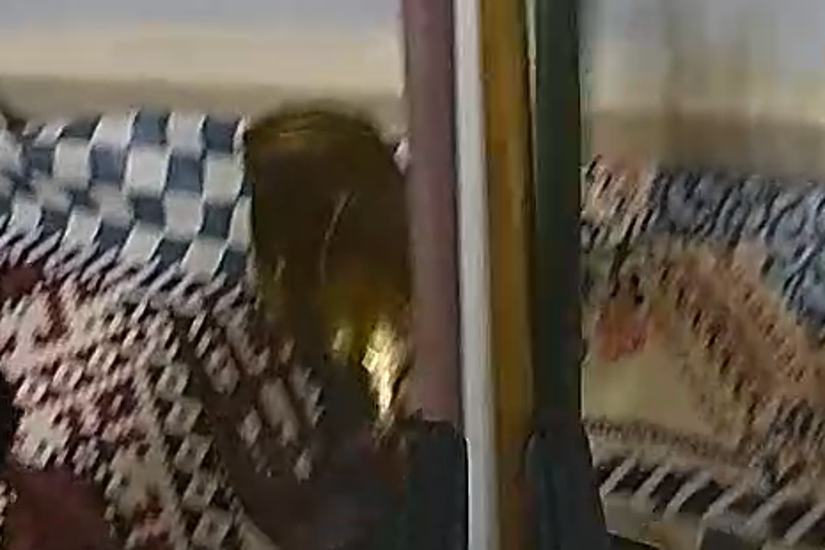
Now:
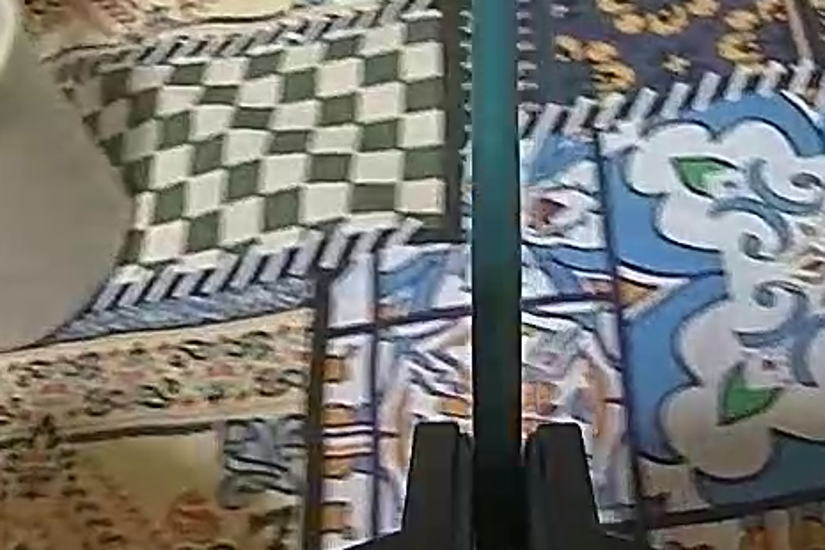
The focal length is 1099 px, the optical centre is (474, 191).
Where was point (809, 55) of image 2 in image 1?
out of view
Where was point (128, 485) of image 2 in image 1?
out of view
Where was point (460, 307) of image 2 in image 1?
out of view
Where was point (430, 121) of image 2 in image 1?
out of view
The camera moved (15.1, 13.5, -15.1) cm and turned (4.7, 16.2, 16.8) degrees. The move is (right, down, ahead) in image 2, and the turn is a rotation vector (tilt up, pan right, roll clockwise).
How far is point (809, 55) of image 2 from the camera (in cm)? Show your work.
In image 1: out of view, so can't triangulate
Estimated depth ≈ 33.3 cm
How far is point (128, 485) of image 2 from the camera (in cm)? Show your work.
In image 1: out of view, so can't triangulate
Estimated depth ≈ 29.3 cm
